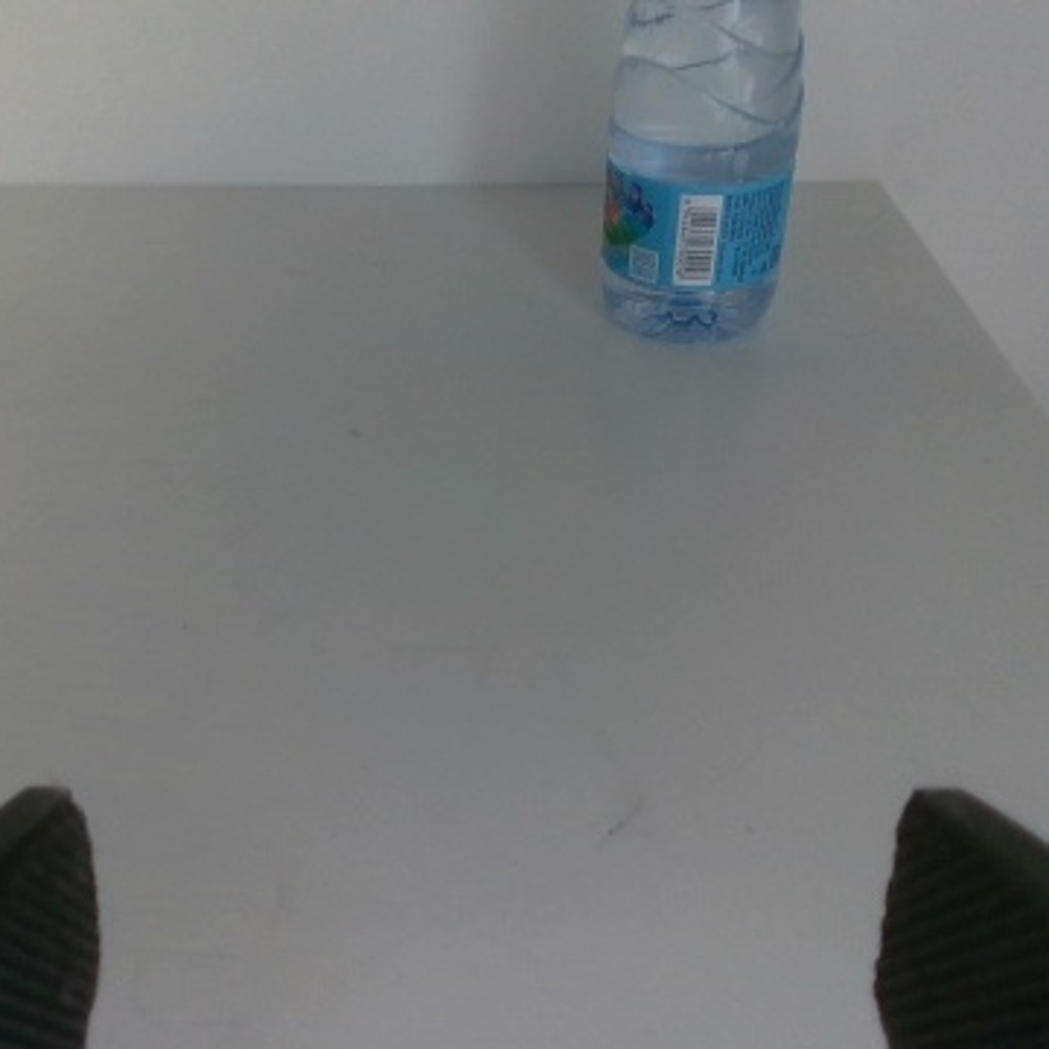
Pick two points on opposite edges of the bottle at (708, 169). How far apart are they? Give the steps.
Real size ≈ 6.1 cm
Endpoints: (610, 162), (790, 175)
Apparent size = sqrt((790 - 610)^2 + (175 - 162)^2) = 180 px
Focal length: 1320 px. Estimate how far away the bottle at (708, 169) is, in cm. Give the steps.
Distance from the camera = focal length * real size / apparent size = 1320 * 6.1 / 180 = 44.7 cm
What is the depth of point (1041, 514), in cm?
40.8
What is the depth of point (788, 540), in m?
0.396
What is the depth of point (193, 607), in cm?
36.9
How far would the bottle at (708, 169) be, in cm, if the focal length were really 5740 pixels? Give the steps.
Distance from the camera = focal length * real size / apparent size = 5740 * 6.1 / 180 = 194.5 cm
